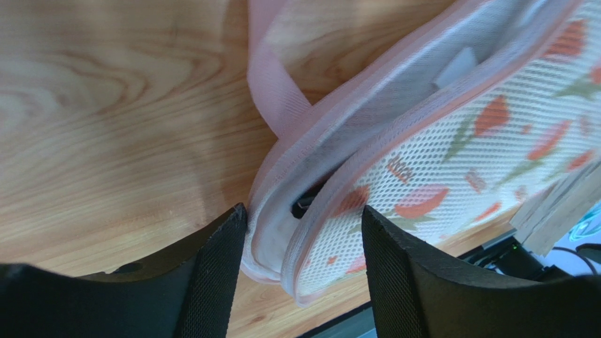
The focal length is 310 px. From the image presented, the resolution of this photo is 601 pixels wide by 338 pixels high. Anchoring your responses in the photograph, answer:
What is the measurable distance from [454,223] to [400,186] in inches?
2.55

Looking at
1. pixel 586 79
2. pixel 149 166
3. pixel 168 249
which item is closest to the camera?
pixel 168 249

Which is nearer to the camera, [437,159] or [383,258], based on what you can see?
[383,258]

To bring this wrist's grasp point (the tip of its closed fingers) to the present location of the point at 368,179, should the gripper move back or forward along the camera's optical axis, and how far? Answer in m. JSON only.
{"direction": "back", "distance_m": 0.018}

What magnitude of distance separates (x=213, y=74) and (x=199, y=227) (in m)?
0.094

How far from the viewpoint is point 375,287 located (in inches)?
4.54

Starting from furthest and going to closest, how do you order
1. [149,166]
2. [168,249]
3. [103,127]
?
1. [149,166]
2. [103,127]
3. [168,249]

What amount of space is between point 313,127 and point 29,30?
0.310 feet

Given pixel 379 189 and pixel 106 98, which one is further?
pixel 379 189

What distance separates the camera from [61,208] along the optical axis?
0.425ft

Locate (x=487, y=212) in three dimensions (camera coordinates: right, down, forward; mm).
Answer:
(117, 26, 193)

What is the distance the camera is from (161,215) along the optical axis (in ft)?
0.516

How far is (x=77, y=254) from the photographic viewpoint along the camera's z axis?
0.150 m

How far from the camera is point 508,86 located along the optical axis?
0.137 m

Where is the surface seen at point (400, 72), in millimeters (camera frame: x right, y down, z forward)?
(42, -44, 133)

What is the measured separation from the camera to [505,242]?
22.48 inches

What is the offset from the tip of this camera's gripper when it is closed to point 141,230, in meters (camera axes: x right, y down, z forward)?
(-0.085, 0.011, 0.009)

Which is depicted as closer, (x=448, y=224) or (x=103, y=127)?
(x=103, y=127)

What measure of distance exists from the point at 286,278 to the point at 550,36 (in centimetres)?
16.3

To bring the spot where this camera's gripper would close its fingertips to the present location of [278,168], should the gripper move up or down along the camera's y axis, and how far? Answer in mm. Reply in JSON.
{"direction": "up", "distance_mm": 20}

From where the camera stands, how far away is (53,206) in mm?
127

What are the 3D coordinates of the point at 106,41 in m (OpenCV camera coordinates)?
(-0.064, -0.043, 0.098)

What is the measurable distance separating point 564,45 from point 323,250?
14.5 centimetres

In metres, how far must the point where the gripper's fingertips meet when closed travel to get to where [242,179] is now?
0.040

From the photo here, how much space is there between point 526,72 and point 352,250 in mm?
116

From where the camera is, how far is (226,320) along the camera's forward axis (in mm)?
113

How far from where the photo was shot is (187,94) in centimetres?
12.1
